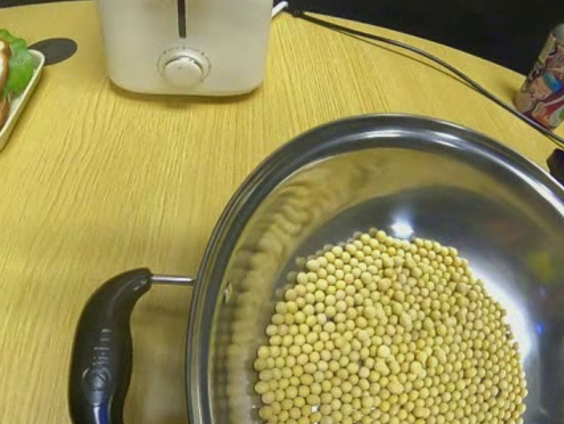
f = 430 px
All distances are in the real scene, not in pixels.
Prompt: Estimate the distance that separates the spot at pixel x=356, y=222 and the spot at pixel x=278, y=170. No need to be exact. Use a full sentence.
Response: Taking depth into account, the spot at pixel x=356, y=222 and the spot at pixel x=278, y=170 are 81 mm apart.

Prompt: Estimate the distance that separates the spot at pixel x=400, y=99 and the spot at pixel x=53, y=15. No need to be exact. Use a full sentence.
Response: Taking depth into account, the spot at pixel x=400, y=99 and the spot at pixel x=53, y=15 are 367 mm apart.

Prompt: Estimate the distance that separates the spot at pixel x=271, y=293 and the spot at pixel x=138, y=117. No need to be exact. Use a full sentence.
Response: Taking depth into account, the spot at pixel x=271, y=293 and the spot at pixel x=138, y=117 are 172 mm apart.

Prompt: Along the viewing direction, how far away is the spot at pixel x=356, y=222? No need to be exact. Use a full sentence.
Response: The spot at pixel x=356, y=222 lies at roughly 246 mm from the camera.

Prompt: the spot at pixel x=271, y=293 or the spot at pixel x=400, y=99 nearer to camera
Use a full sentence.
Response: When the spot at pixel x=271, y=293 and the spot at pixel x=400, y=99 are compared by distance to the camera, the closer is the spot at pixel x=271, y=293.

